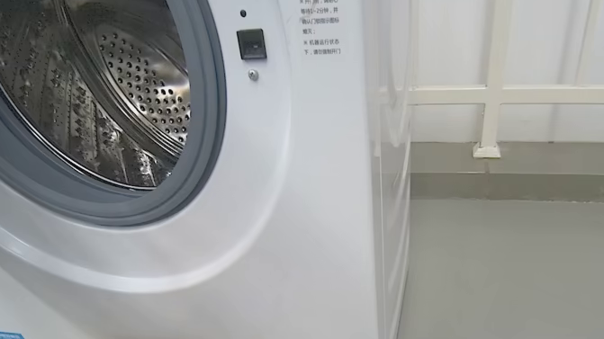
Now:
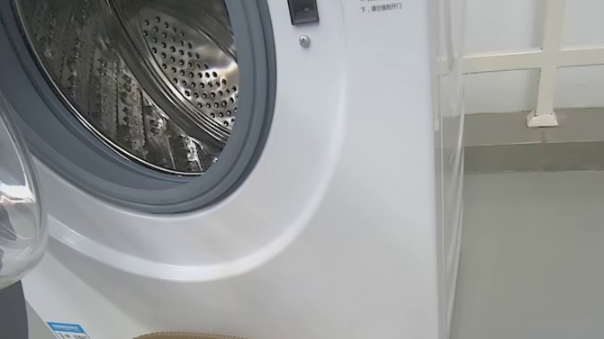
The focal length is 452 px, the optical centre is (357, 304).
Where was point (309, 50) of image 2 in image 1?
[257, 83]
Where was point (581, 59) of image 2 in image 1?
[522, 98]
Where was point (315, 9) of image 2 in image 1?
[263, 47]
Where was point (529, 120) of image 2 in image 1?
[475, 150]
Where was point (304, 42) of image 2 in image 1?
[253, 76]
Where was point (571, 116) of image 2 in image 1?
[512, 149]
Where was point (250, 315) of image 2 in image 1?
[197, 327]
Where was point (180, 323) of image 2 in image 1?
[126, 334]
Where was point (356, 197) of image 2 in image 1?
[300, 218]
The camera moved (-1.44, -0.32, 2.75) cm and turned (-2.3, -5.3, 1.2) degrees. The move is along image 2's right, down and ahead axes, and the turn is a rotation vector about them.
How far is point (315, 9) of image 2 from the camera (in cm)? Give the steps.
Same point in image 1: (263, 47)
Lens distortion: small
With the camera's turn undone = (263, 47) rotated by (2.3, 5.3, -1.2) degrees = (299, 28)
Parallax in y = 28 − 9 = 19 px
Pixels from centre = 28 − 304 = -276 px
Depth = (focal length × move down − pixels from centre × move ahead) / parallax = (452 × (-0.32) − (-276) × 2.75) / 19 = (-144.64 − (-759)) / 19 = 614.36 / 19 = 32.3 cm
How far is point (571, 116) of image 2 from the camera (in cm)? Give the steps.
Same point in image 1: (512, 149)
Lens distortion: small
With the camera's turn undone = (512, 149) rotated by (2.3, 5.3, -1.2) degrees = (560, 118)
Parallax in x = 560 − 571 = -11 px
Pixels from centre = 560 − 357 = 203 px
Depth = (focal length × move right − pixels from centre × move ahead) / parallax = (452 × (-1.44) − 203 × 2.75) / (-11) = (-650.88 − 558.25) / (-11) = -1209.13 / (-11) = 109.9 cm
